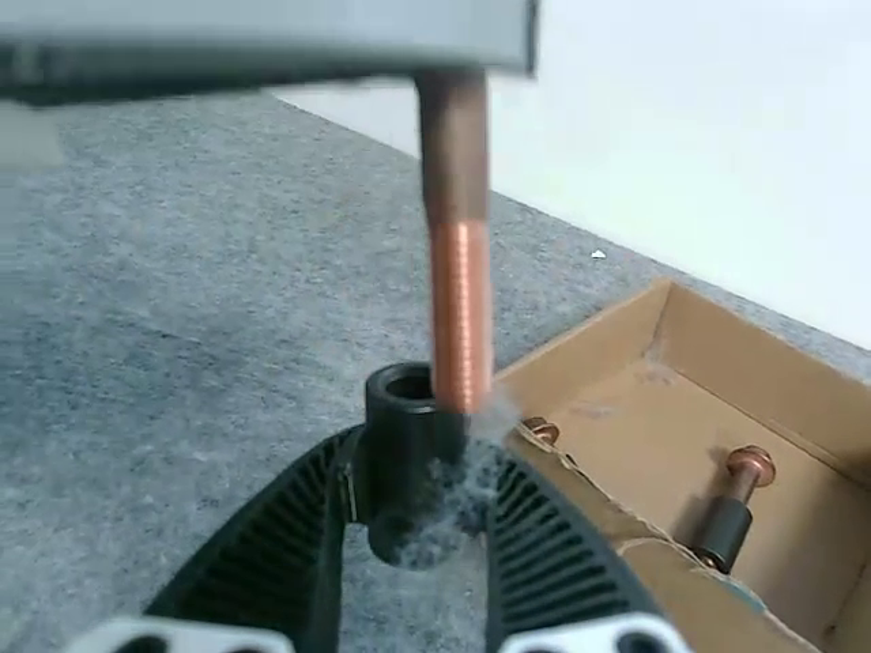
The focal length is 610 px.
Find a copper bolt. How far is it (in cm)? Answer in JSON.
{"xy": [457, 244], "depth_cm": 9.7}
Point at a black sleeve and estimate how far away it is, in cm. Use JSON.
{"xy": [404, 464], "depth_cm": 10.7}
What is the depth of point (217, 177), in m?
0.461
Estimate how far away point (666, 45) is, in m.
0.408
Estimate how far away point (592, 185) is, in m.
0.478
